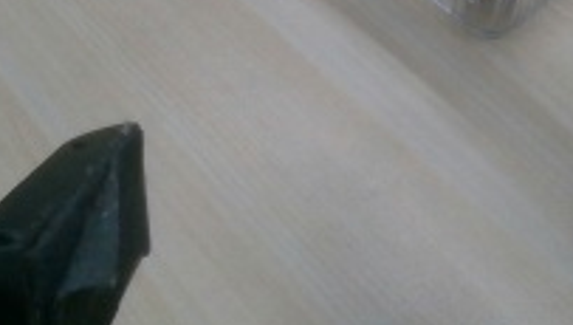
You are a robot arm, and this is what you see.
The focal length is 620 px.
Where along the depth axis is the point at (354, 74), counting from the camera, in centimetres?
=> around 20.0 cm
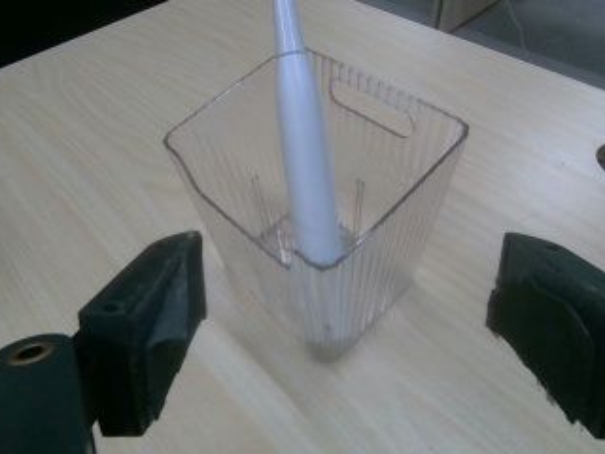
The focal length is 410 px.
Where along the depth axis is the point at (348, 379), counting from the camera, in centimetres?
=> around 22.4 cm
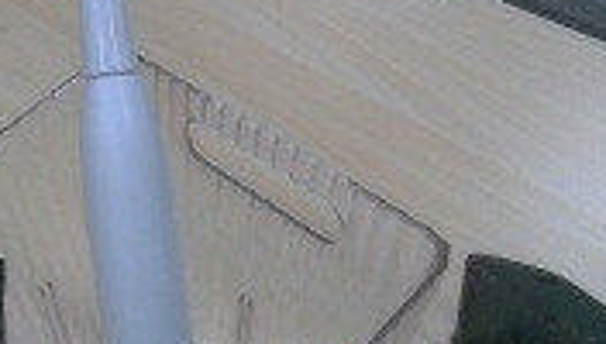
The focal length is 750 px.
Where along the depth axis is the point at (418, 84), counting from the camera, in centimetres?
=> around 40.0 cm
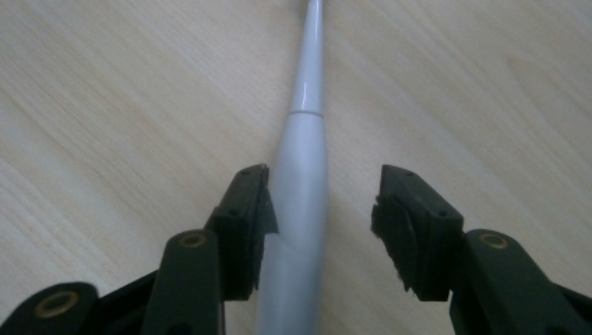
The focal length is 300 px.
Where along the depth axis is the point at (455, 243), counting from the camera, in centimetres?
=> around 7.1 cm
